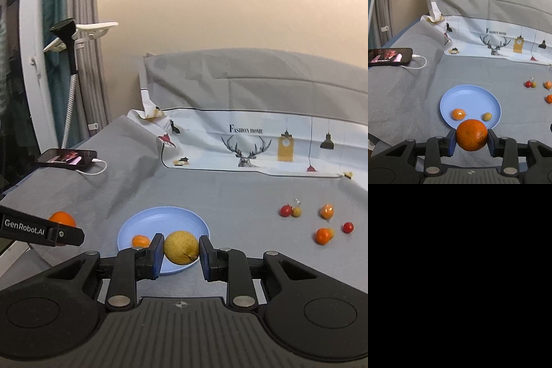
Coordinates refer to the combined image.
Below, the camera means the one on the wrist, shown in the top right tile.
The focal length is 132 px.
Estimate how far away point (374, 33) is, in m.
0.62
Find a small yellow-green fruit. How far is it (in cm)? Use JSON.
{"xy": [487, 116], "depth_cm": 41.0}
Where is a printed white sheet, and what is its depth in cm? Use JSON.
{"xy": [520, 41], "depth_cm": 72.5}
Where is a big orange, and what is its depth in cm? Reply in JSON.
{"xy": [472, 134], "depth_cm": 12.7}
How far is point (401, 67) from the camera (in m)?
0.31
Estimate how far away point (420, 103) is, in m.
0.36
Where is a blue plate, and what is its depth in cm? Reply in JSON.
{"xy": [469, 94], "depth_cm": 47.5}
